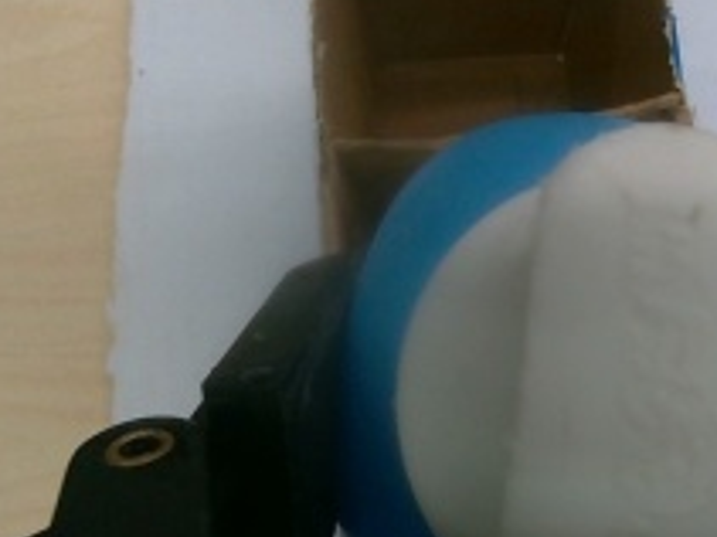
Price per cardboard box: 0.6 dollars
Q1. Estimate how far from the lens the box at (491, 52) is. Report lengths in inches. No need to be exact. Reply in plain English.
A1. Judging by eye, the box at (491, 52) is 14 inches from the camera.

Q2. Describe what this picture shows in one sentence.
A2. A rounded blue and white object is seen up close beside a black gripper part, with an open cardboard box on a white surface behind it.

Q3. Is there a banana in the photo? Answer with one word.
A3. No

Q4. Tell me if point (18, 487) is nearer to the camera than 7 inches.
A4. no

Q5. What depth does the camera see point (212, 130) at (inches)? No need to be exact. Reply in plain English.
A5. Judging by eye, point (212, 130) is 15 inches from the camera.

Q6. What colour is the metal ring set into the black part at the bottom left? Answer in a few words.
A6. Gold or brass

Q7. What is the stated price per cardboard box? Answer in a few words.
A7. 0.6 dollars

